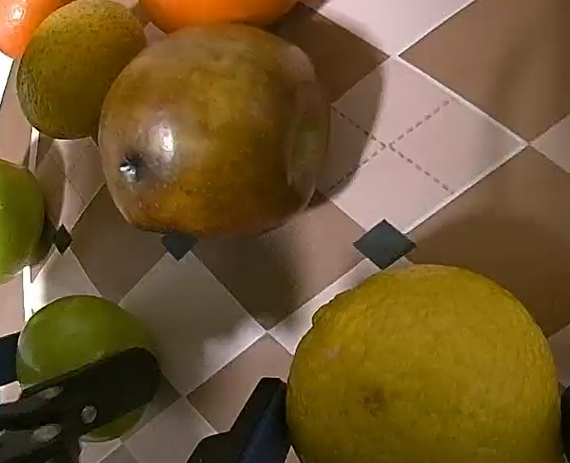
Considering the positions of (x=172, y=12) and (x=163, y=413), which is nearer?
(x=172, y=12)

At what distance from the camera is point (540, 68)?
122 mm

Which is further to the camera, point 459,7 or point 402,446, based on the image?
point 459,7

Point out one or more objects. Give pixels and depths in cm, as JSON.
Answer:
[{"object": "yellow lemon", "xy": [420, 399], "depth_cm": 8.8}]

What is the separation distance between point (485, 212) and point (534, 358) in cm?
4.9

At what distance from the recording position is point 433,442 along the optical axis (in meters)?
0.085

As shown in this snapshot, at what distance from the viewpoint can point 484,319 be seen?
0.092 meters

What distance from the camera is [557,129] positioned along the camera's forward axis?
0.119 m

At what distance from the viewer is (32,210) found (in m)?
0.225

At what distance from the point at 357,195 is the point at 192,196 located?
0.051 meters

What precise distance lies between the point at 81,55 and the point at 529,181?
6.03 inches

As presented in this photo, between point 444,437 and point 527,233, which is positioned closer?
point 444,437

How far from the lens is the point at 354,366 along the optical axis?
9.5 centimetres

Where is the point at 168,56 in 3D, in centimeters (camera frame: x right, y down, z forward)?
(-3.2, -4.4, 12.5)

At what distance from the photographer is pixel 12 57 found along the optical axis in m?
0.224

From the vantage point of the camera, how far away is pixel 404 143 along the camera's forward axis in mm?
142

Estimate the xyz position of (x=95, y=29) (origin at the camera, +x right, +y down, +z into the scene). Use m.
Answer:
(-0.074, -0.072, 0.169)

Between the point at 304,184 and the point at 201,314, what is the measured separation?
6.9 cm
